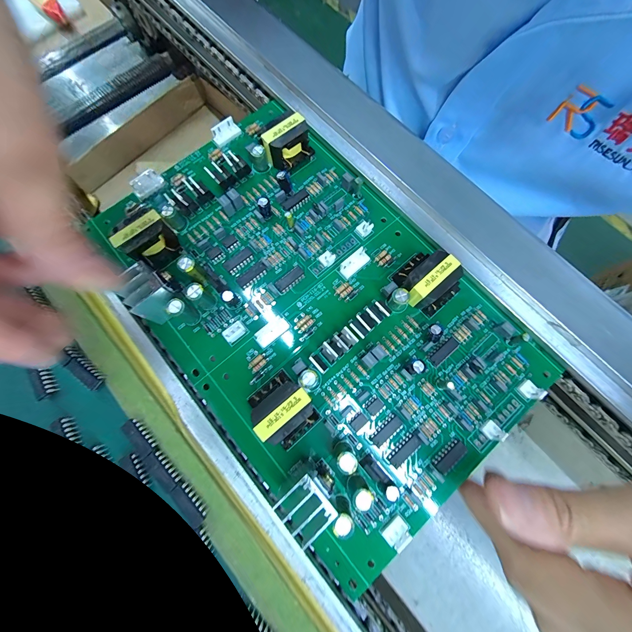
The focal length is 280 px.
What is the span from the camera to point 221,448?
144 mm

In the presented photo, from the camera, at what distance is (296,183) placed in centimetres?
18.9

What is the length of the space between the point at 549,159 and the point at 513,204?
0.113 feet

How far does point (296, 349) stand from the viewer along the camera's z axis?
16.2 centimetres

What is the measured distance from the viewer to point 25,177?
0.286ft

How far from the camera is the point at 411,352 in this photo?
161mm

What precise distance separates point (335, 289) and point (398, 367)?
58mm

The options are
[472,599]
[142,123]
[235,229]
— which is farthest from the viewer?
[142,123]

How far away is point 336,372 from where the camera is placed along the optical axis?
15.9 cm

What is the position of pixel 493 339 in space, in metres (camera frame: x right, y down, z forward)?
(0.103, 0.014, 0.163)

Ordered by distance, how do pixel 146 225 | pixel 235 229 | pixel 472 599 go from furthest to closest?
pixel 472 599 → pixel 235 229 → pixel 146 225

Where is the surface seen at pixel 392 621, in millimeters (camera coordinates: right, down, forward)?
(43, 172, 157)

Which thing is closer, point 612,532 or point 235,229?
point 612,532

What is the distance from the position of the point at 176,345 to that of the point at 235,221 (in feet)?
0.282

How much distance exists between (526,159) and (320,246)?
0.458ft

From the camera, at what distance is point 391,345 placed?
16.2 cm

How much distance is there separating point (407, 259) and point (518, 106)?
107mm

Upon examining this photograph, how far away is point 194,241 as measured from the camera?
0.179 metres

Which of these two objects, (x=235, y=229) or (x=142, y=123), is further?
(x=142, y=123)

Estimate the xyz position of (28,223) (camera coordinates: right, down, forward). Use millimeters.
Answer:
(-94, -30, 92)

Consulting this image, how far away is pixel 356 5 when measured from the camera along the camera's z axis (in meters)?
1.400

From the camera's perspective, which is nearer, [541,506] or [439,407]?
[541,506]
